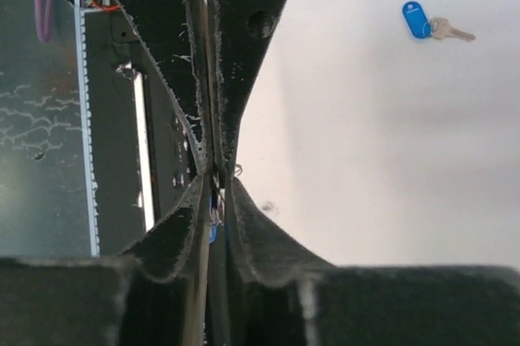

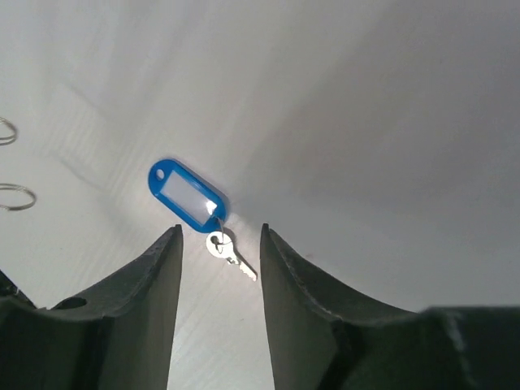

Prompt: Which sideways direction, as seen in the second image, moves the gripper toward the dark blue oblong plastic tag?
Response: left

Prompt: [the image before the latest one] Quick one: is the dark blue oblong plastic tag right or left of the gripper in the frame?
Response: right

